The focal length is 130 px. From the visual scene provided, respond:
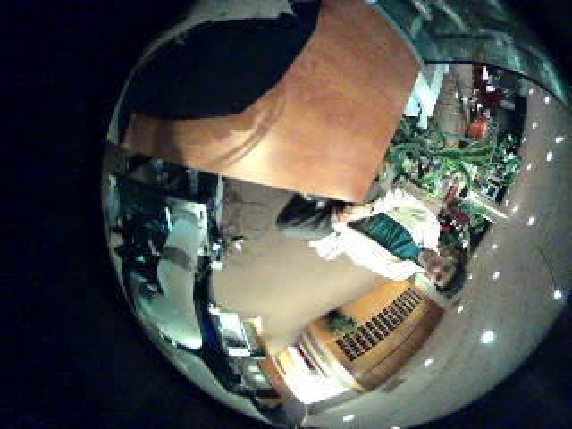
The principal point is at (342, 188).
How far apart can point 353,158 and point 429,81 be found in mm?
1110

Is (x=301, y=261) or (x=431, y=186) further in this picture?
(x=301, y=261)

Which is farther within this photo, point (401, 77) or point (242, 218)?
point (242, 218)

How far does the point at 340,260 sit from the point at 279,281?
0.991 meters

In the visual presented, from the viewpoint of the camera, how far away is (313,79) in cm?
23.5

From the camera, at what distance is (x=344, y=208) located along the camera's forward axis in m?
0.733

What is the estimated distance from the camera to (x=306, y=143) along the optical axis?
0.966 ft

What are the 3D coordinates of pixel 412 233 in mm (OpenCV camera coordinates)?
(385, 248, 680)

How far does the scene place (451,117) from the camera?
236.0 centimetres

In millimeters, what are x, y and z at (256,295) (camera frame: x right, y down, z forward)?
(-1237, 1526, 1359)

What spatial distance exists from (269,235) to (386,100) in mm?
1383

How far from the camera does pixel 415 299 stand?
3724mm

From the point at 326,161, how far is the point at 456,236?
6667 millimetres

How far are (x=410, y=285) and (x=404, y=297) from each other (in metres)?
0.590

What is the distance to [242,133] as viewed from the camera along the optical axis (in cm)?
21.1

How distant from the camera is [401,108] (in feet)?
1.315

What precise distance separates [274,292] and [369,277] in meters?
2.554

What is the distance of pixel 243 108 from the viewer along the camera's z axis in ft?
0.619

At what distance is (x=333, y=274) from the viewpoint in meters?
2.120

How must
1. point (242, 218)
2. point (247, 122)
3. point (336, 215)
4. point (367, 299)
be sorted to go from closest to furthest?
point (247, 122) < point (336, 215) < point (242, 218) < point (367, 299)

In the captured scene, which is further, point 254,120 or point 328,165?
point 328,165

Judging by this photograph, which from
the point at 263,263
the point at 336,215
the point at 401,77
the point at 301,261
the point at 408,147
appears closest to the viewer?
the point at 401,77

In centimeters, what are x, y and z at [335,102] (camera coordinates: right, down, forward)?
(-1.9, -20.5, 28.6)
